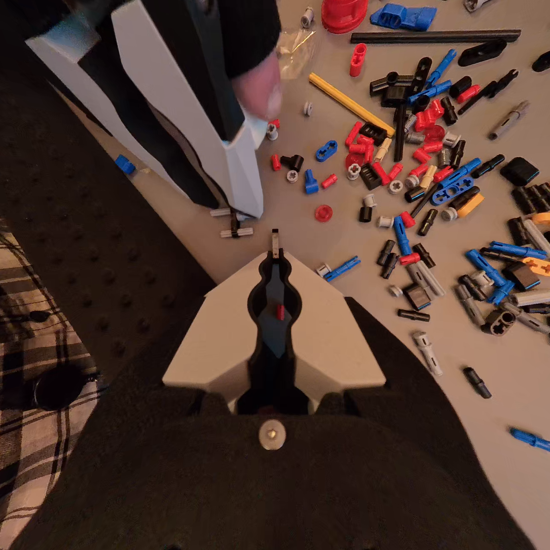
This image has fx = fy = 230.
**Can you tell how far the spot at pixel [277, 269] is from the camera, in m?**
Roughly 0.157 meters.

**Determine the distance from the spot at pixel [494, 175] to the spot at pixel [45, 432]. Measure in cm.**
My estimate is 34.6 centimeters.

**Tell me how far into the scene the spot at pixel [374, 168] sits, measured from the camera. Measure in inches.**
Somewhere near 5.7 inches.

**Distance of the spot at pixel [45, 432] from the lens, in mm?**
That's 169 millimeters.

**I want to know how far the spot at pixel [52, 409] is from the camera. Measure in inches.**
Roughly 6.8 inches from the viewpoint.

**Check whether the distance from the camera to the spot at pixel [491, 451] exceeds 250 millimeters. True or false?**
False.

